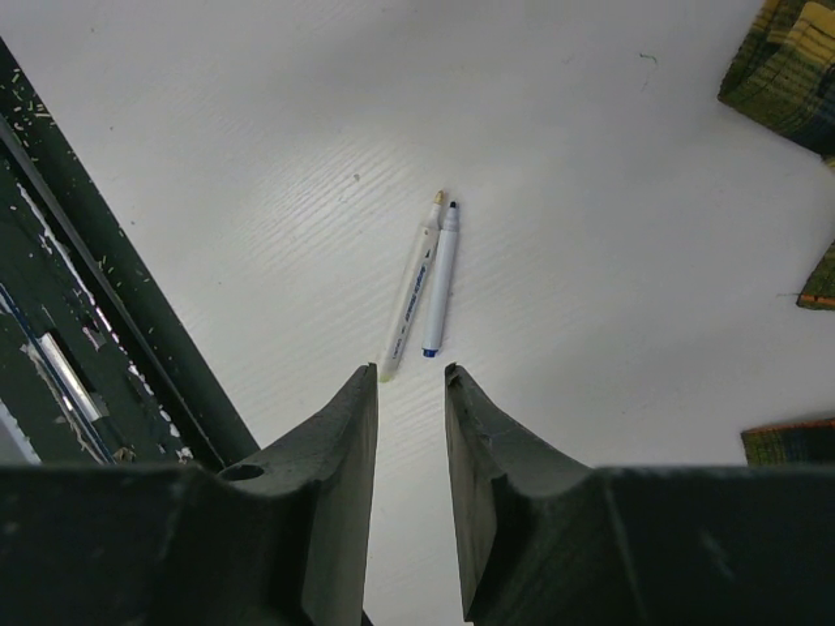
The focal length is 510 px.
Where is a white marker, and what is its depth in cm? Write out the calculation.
Location: (419, 266)
Opposite edges: (381, 381), (442, 193)
Span in pixels = √((442 − 381)² + (381 − 193)²) = 198 px
Physical span ≈ 11.1 cm
Depth = focal length × physical span / span in pixels = 510 × 11.1 / 198 = 28.6 cm
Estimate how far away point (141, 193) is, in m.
0.32
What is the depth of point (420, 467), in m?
0.30
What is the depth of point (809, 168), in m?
0.24
